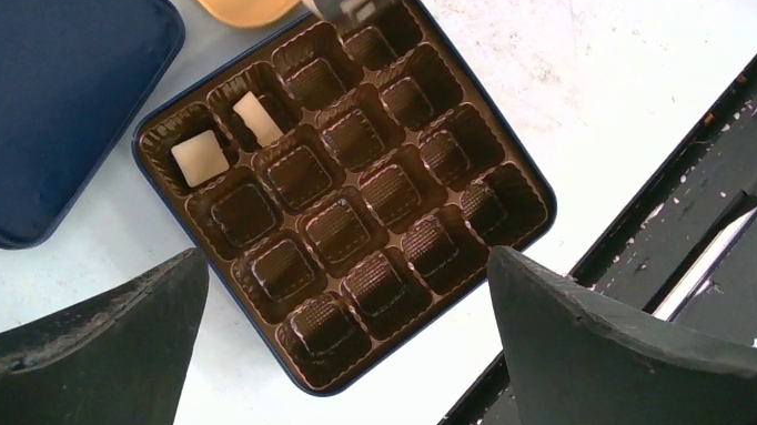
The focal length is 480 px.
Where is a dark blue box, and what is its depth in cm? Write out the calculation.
Pixel: (147, 170)
Endpoints: (254, 48), (443, 311)
Size in pixels = sqrt((443 - 254)^2 + (311 - 48)^2) = 324 px
Physical size ≈ 18.3 cm
Distance = focal length * physical size / size in pixels = 480 * 18.3 / 324 = 27.1 cm
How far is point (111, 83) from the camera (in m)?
0.307
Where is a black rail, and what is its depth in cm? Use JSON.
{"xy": [724, 209], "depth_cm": 35.1}
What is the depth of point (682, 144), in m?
0.355
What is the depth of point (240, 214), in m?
0.307
